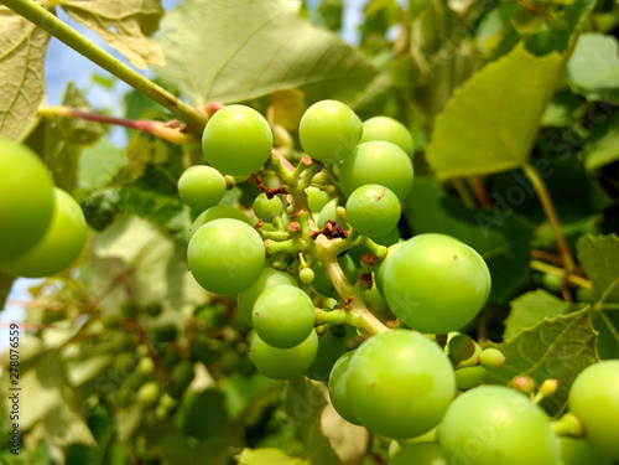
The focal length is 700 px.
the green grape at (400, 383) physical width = 15 millimetres
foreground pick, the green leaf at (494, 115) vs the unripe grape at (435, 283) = The unripe grape
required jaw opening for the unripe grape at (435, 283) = 15 millimetres
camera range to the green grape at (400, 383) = 95 millimetres
